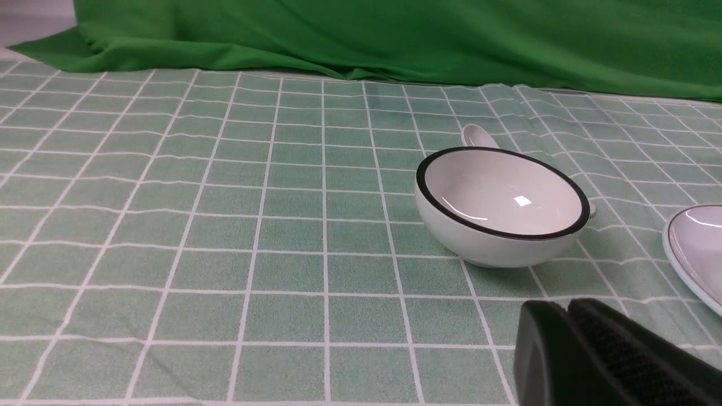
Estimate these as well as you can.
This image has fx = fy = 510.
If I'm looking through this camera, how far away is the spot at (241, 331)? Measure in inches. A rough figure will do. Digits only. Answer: 12
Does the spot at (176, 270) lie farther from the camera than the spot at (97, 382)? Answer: yes
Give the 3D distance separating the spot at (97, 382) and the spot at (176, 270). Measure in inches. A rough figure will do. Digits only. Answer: 3
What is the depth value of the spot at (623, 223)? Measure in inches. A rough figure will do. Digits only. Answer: 16
